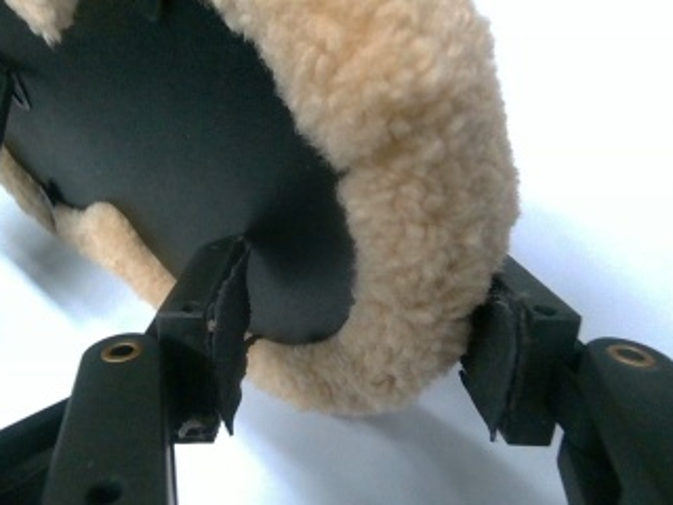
Do you have the fleece in sight?
Yes.
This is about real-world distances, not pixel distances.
Between the point at <495, 253> and the point at <80, 253>, what's the distance?
About 6.4 inches.
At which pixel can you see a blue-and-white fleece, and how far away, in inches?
I can't find the blue-and-white fleece in this picture.
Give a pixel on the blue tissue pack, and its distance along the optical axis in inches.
This image doesn't seem to have a blue tissue pack in it.
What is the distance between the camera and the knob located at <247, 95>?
There isn't a knob in this view.
Tell me the distance from the viewpoint to the point at <533, 337>.
The point at <533, 337> sits about 2.8 inches away.
